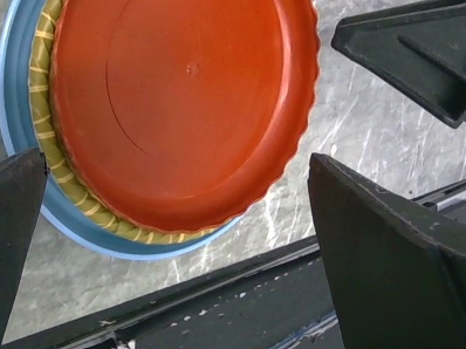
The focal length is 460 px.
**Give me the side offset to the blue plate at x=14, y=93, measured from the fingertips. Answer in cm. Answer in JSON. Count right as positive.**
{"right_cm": -7.3}

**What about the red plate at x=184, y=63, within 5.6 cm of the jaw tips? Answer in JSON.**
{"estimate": false}

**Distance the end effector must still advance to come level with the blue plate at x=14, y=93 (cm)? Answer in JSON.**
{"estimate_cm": 4.9}

